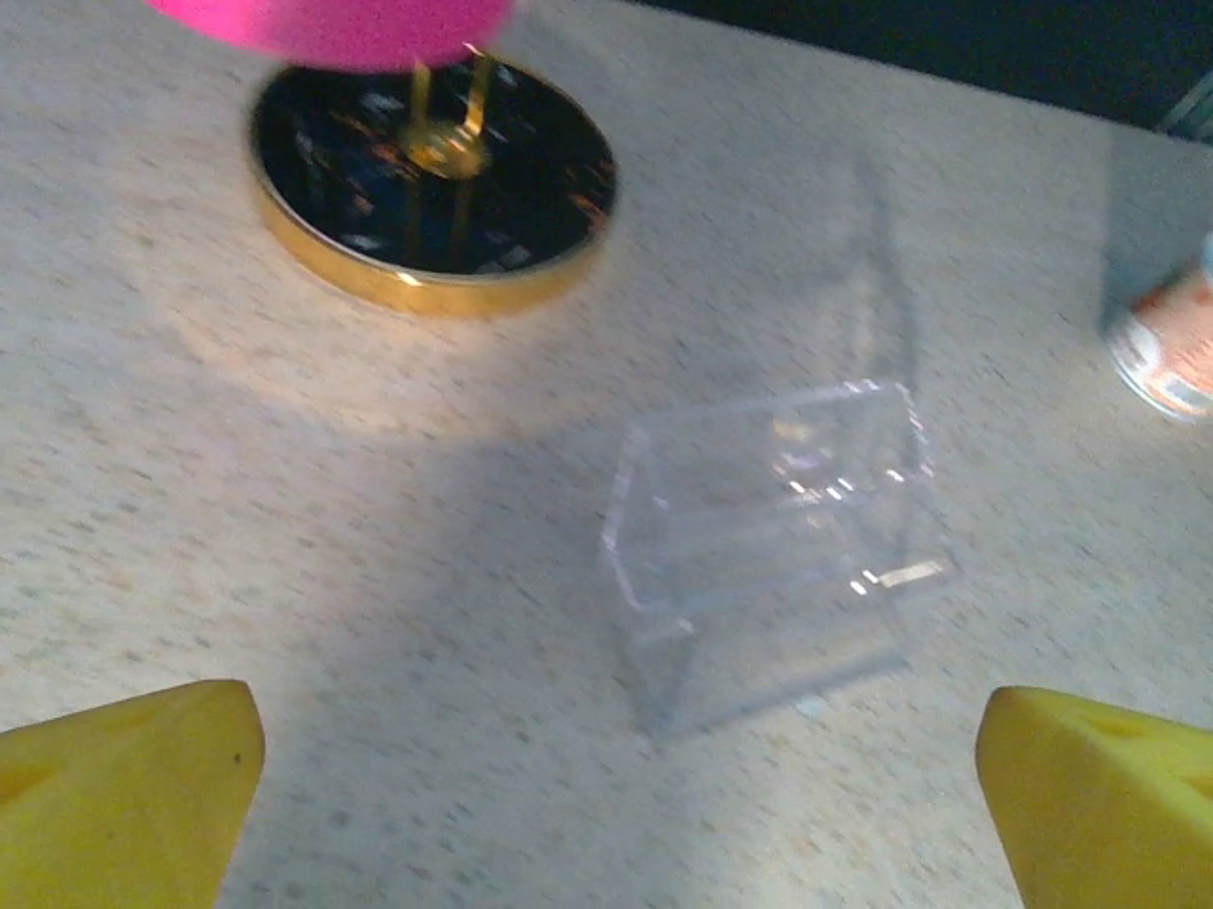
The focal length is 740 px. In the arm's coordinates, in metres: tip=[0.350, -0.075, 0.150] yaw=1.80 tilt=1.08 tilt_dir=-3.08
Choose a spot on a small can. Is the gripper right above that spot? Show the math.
Small can: at (1160, 339)
Going straight down, the gripper lands at: (472, 836)
Error right in the image ≈ 0.323 m
Error up in the image ≈ 0.238 m
Image right, in the arm's axes = (cos(yaw), sin(yaw)) = (cos(1.80), sin(1.80)) = (-0.227, 0.974)
Image up, in the arm's axes = (-sin(yaw), cos(yaw)) = (-0.974, -0.227)
Move = error right · image right + error up · image up = 0.323 · (-0.227, 0.974) + 0.238 · (-0.974, -0.227) = (-0.305, 0.261) m
New position = tip + move = (0.350, -0.075) + (-0.305, 0.261) = (0.045, 0.186) m
Length of the move = √((-0.305)² + 0.261²) = 0.401 m
Lined up (within 0.02 m)? 0.401 ≥ 0.02, so no
